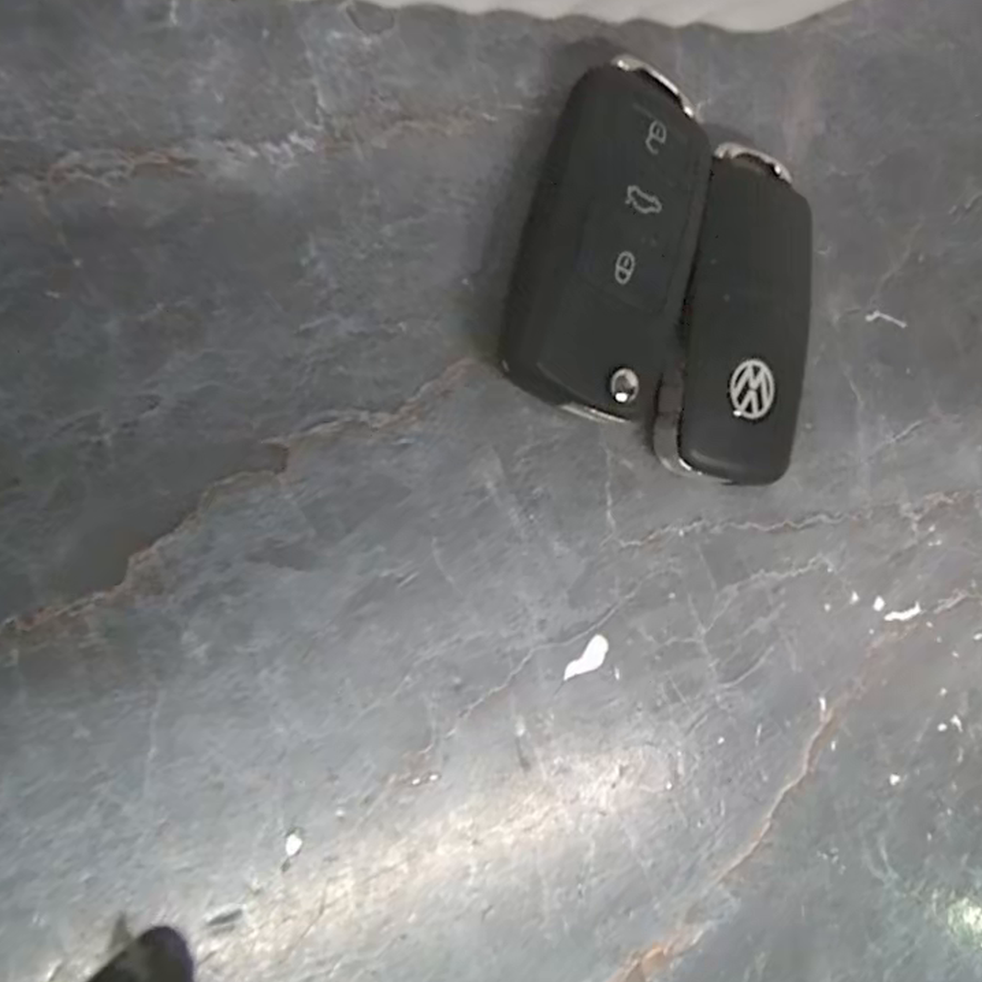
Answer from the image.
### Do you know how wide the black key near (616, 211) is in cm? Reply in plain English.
The width across the black key near (616, 211) works out to 3.4 cm.

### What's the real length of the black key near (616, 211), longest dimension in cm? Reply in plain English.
Lengthwise, the black key near (616, 211) comes in at around 6.8 cm.

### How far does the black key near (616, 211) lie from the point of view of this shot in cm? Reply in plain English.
As far as I can tell, the black key near (616, 211) is 17.8 cm from the camera.

